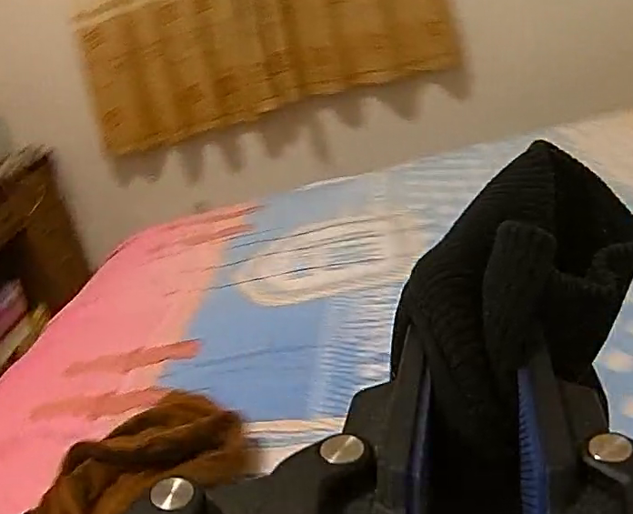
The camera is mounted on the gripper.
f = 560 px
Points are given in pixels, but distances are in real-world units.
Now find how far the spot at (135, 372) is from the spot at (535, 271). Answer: Around 0.80 metres.
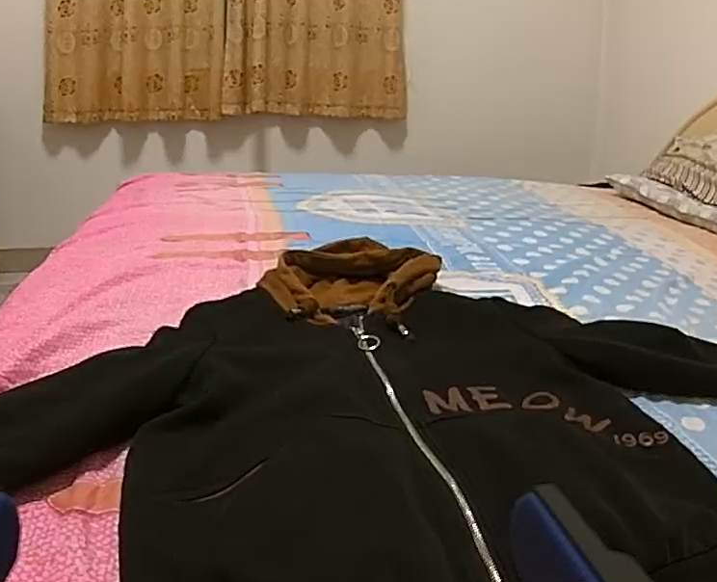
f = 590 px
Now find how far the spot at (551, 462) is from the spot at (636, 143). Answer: Around 2.14 metres.
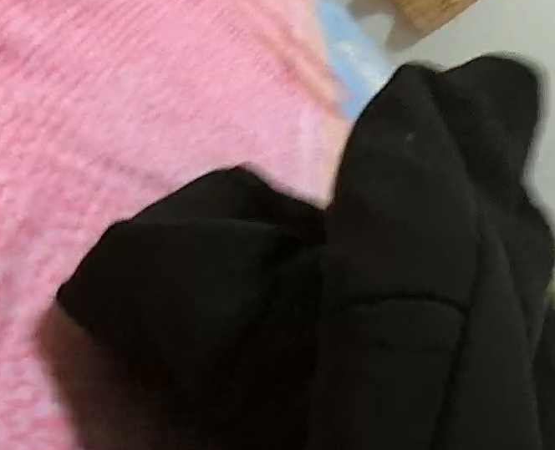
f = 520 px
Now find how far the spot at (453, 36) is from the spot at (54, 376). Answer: Around 2.08 metres.
